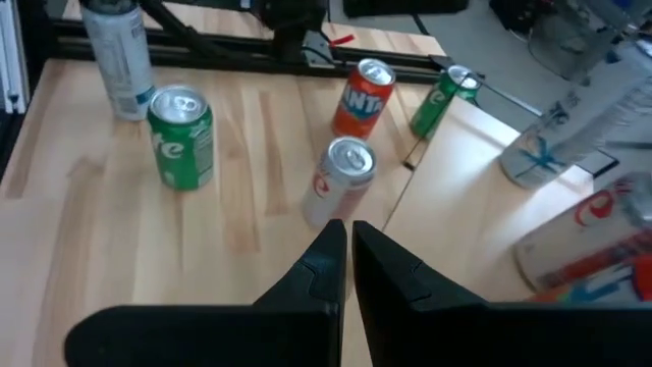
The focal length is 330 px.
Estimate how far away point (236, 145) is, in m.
0.476
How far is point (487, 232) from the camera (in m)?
0.309
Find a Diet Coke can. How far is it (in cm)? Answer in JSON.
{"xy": [344, 172], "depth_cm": 34.1}
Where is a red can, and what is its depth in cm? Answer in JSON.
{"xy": [370, 85], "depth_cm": 44.3}
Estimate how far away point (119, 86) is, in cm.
40.0
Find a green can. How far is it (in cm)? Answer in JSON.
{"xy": [179, 113], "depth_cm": 32.6}
